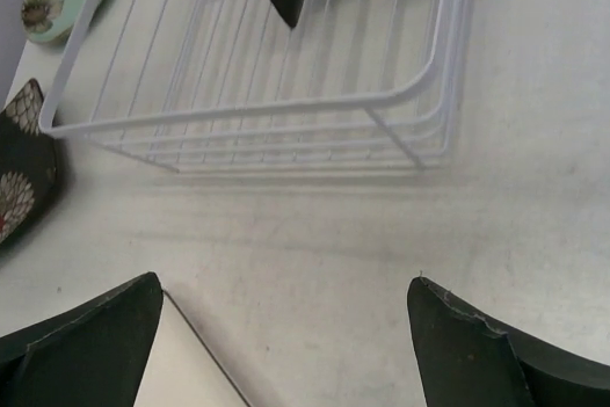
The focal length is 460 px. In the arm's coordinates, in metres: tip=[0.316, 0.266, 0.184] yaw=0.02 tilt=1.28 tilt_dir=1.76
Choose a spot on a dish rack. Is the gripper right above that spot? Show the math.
Dish rack: pixel (190, 74)
Spot straight below the gripper: (422, 344)
Offset right in the picture ≈ -0.209 m
Offset up in the picture ≈ 0.275 m
Picture right, in the arm's axes = (cos(yaw), sin(yaw)) = (cos(0.02), sin(0.02)) = (1.000, 0.020)
Picture up, in the arm's axes = (-sin(yaw), cos(yaw)) = (-0.020, 1.000)
Move = offset right · picture right + offset up · picture up = -0.209 · (1.000, 0.020) + 0.275 · (-0.020, 1.000) = (-0.214, 0.271) m
New position = tip + move = (0.316, 0.266) + (-0.214, 0.271) = (0.102, 0.537) m
Length of the move = √((-0.214)² + 0.271²) = 0.345 m
Lined up (within 0.02 m)? 0.345 ≥ 0.02, so no
